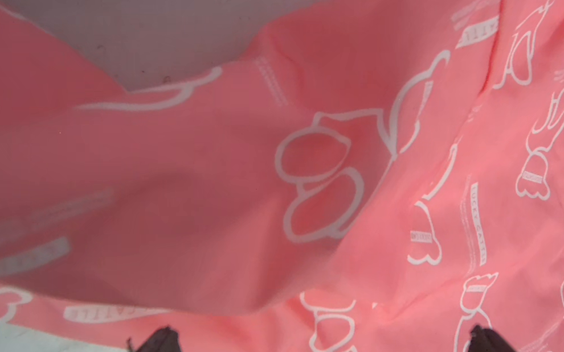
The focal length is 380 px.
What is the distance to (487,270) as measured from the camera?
0.683 ft

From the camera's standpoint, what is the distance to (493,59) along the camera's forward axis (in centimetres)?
13.0

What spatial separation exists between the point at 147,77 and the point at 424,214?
0.434ft

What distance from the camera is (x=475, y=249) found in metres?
0.200

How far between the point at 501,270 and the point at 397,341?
0.075m

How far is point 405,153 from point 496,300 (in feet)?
0.480

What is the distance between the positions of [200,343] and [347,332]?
0.203ft

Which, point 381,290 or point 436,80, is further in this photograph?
point 381,290

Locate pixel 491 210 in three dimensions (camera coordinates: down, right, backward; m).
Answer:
(0.018, 0.115, -0.198)

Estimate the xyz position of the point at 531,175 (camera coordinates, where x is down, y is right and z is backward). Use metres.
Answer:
(0.000, 0.144, -0.205)

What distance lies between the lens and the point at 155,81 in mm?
135

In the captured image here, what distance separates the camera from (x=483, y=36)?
0.394ft

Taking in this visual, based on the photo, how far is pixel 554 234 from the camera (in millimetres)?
222

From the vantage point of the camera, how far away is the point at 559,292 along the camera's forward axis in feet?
0.789

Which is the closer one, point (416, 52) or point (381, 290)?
point (416, 52)

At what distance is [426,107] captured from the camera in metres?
0.119

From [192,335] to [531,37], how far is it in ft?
0.616

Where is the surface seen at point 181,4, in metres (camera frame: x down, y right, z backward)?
(-0.054, -0.033, -0.130)

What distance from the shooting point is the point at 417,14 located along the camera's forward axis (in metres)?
0.110
